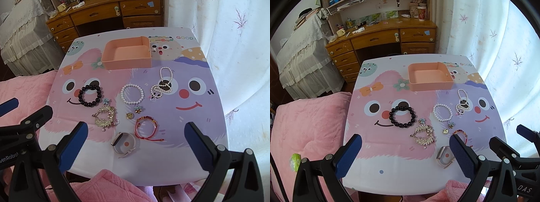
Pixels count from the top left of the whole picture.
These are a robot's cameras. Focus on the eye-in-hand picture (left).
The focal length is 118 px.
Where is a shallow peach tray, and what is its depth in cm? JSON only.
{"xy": [126, 63], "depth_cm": 40.0}
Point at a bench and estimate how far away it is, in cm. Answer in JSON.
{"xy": [203, 125], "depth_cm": 28.9}
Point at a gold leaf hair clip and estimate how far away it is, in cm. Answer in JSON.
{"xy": [105, 116], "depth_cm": 34.3}
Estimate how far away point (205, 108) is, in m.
0.315
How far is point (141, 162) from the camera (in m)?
0.265
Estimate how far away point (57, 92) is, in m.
0.418
